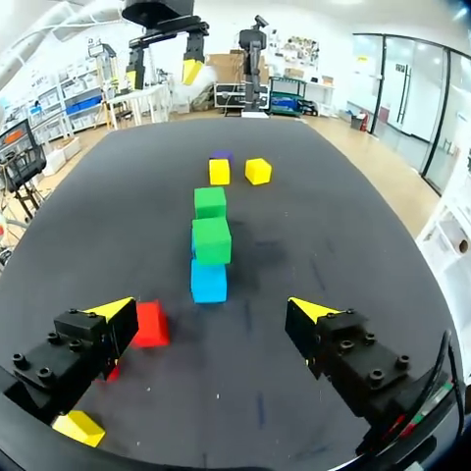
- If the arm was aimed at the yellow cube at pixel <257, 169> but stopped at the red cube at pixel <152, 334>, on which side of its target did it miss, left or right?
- left
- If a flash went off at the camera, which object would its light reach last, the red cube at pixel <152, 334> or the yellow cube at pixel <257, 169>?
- the yellow cube
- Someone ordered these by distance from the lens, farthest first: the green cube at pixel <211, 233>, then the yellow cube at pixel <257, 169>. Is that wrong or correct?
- wrong
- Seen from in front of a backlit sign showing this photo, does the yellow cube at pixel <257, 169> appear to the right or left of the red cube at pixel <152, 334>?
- right
